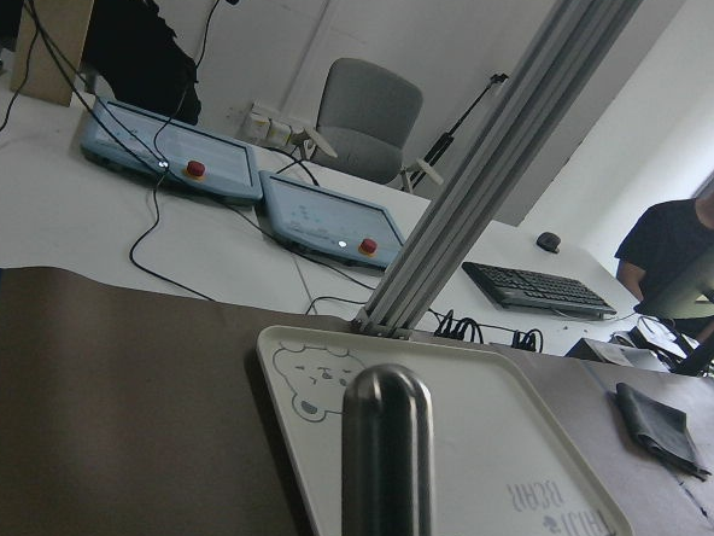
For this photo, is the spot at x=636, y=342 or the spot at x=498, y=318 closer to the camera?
the spot at x=498, y=318
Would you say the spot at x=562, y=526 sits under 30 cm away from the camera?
nope
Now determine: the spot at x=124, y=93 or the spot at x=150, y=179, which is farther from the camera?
the spot at x=124, y=93
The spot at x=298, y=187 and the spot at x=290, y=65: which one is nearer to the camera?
the spot at x=298, y=187
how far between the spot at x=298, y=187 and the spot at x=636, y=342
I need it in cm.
90.7 cm
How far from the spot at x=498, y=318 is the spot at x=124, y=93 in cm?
96.7 cm
